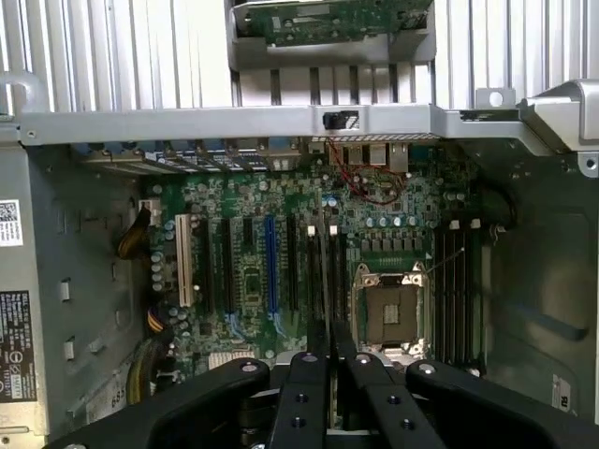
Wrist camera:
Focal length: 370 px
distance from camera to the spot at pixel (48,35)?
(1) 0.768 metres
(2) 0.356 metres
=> (2)
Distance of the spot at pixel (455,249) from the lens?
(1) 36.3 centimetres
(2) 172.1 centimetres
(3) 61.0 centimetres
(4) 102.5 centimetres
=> (1)
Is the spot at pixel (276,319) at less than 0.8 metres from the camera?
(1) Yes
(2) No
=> (1)
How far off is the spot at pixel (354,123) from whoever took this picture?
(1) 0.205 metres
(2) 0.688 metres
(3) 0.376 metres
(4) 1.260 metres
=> (1)
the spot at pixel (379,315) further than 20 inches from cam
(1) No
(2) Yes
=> (1)
